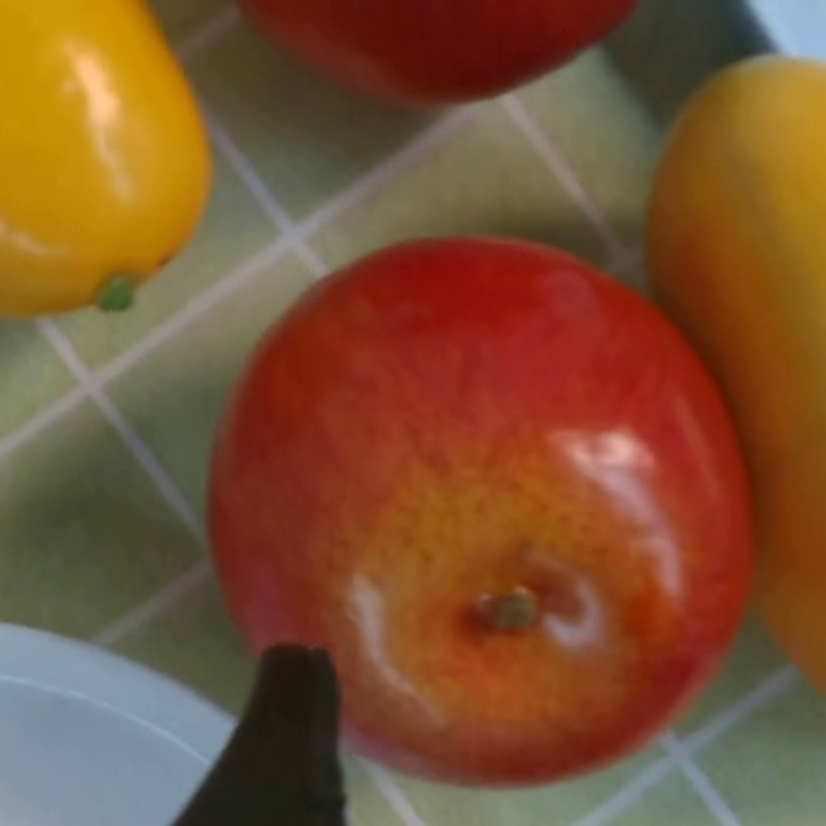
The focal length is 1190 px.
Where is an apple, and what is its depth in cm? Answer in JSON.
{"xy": [480, 491], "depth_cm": 14.6}
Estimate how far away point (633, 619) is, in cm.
15.0
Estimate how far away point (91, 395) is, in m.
0.223
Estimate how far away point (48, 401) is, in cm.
22.3
